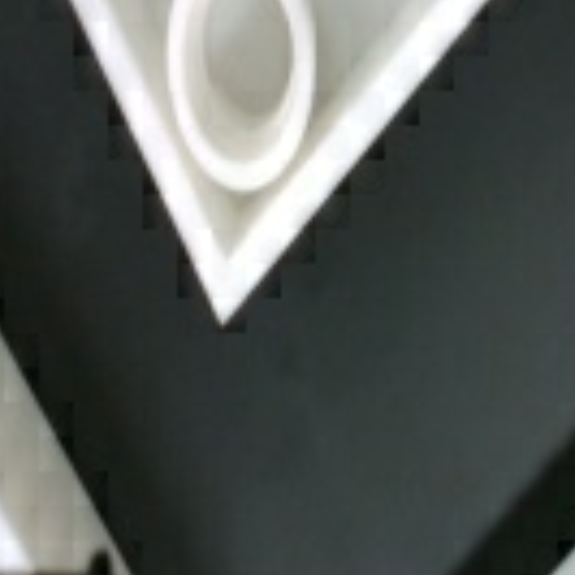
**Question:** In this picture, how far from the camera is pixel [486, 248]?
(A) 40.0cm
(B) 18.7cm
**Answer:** B

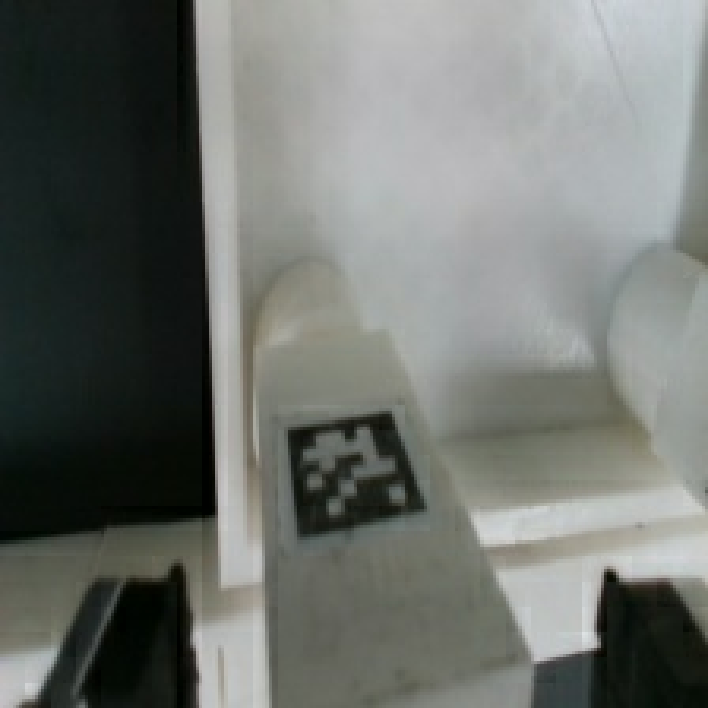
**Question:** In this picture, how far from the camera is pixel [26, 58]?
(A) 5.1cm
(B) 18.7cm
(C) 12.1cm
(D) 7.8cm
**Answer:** C

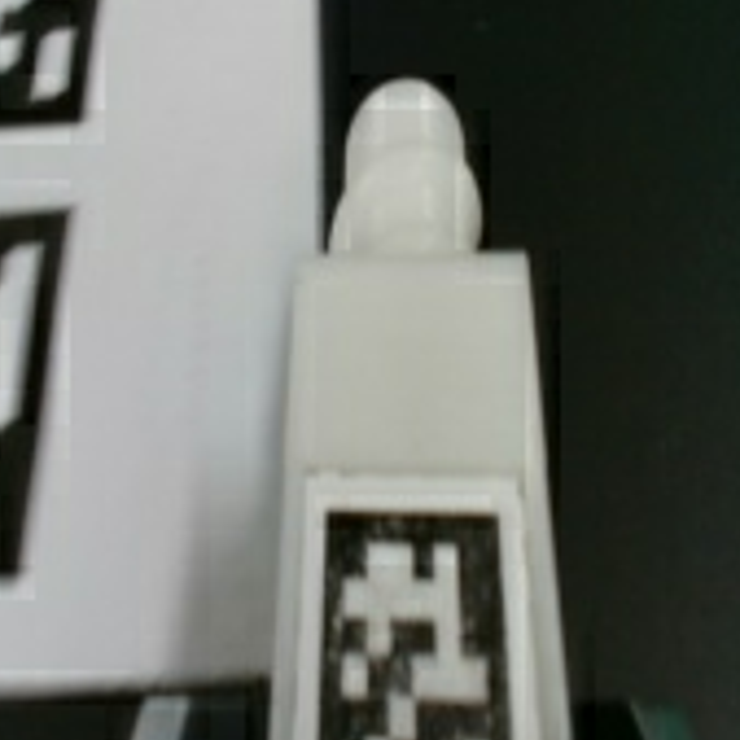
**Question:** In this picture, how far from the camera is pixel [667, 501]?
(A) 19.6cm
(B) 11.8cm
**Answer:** B

